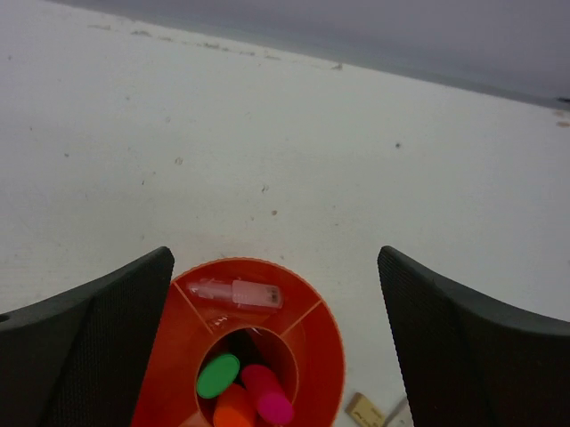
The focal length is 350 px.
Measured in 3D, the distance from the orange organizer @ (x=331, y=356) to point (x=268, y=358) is 5.0 cm.
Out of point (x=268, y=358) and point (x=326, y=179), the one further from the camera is point (x=326, y=179).
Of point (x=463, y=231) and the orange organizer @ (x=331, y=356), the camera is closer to the orange organizer @ (x=331, y=356).
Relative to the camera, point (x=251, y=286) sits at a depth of 26.7 cm.
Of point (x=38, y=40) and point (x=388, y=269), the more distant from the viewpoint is point (x=38, y=40).
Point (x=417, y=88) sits 47.5 cm from the camera.
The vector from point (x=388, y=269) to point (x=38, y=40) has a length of 39.5 cm.
